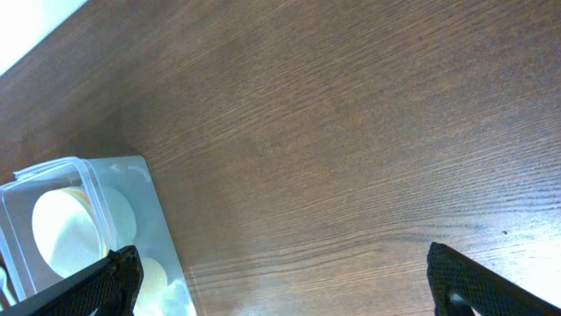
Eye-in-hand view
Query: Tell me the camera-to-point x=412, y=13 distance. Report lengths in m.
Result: 0.258 m
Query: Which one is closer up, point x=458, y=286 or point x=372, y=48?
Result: point x=458, y=286
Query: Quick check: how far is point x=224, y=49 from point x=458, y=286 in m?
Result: 0.313 m
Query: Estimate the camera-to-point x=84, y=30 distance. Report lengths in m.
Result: 0.386 m
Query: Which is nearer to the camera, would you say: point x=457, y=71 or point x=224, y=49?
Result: point x=457, y=71
